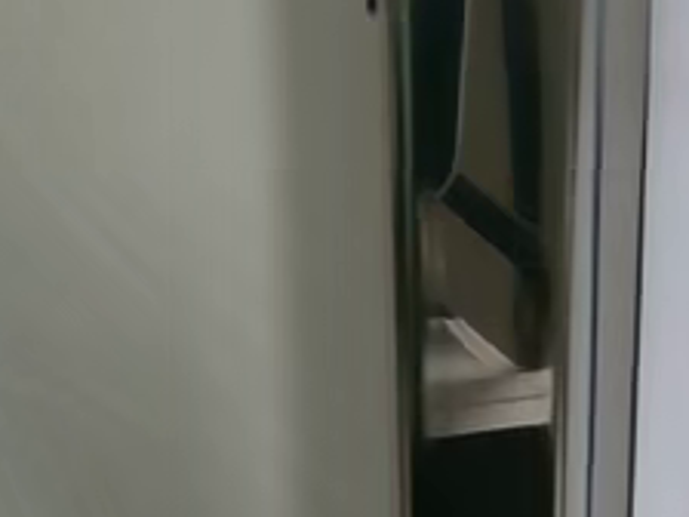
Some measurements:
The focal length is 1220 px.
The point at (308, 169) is 0.0in above the table.
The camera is 4.0in above the table.
